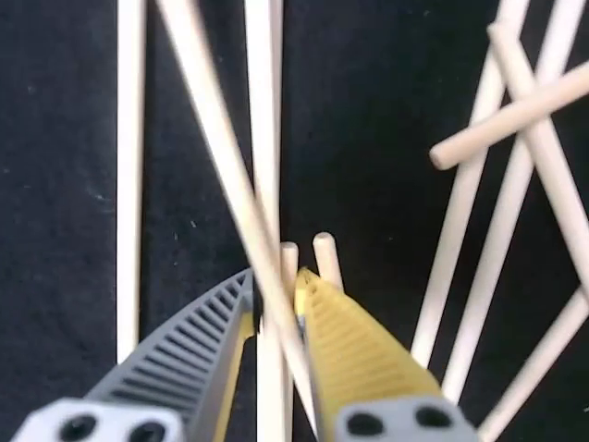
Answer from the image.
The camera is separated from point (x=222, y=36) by 11.3 centimetres.
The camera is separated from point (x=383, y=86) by 11.8 centimetres.
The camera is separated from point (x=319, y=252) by 13.8 centimetres.
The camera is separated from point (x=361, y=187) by 13.1 centimetres.
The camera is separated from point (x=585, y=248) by 13.3 centimetres.
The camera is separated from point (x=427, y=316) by 15.0 centimetres.
